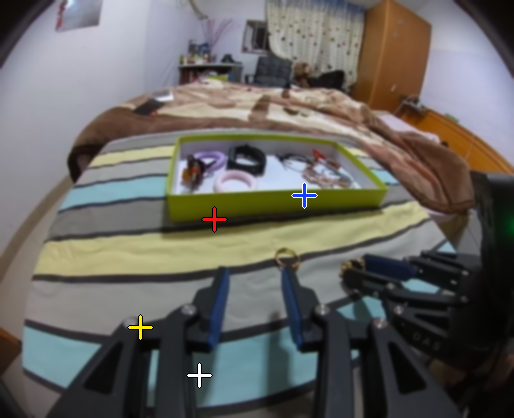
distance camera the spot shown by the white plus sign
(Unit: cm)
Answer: 9.2
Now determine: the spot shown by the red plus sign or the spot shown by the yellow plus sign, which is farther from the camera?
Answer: spot shown by the red plus sign
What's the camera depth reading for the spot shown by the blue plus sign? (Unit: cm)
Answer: 19.5
